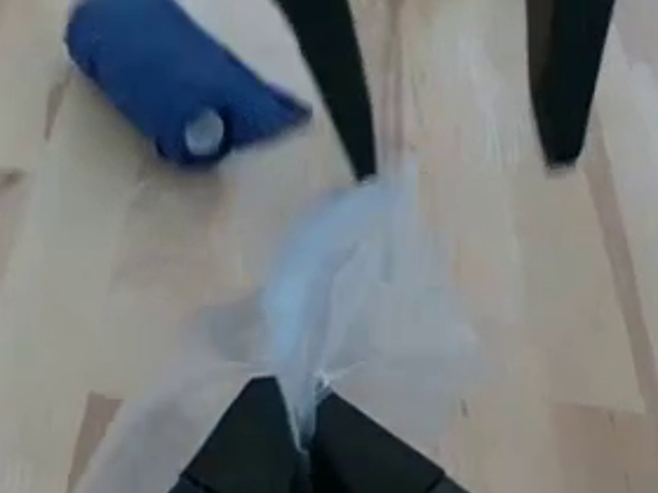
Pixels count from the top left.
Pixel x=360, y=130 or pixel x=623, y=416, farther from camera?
Pixel x=623, y=416 is farther.
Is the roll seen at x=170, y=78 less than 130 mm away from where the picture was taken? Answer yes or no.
No.
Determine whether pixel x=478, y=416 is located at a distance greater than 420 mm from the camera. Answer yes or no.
No.
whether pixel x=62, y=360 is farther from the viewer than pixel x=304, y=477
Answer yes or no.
Yes.
